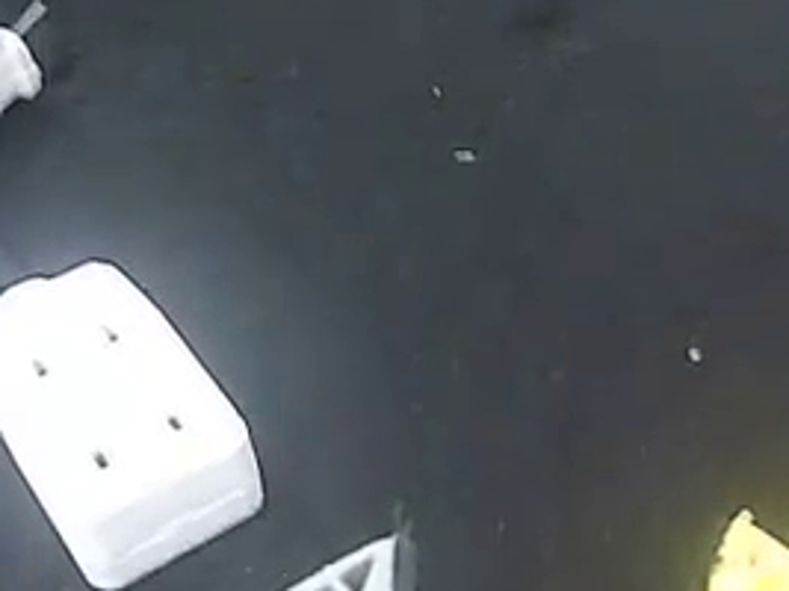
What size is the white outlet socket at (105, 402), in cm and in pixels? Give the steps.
True size ≈ 5.4 cm
Opposite edges: (30, 278), (193, 549)
Size in pixels = √((193 − 30)² + (549 − 278)²) = 316 px
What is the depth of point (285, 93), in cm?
28.4
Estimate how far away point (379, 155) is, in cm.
27.4
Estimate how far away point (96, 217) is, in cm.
25.8
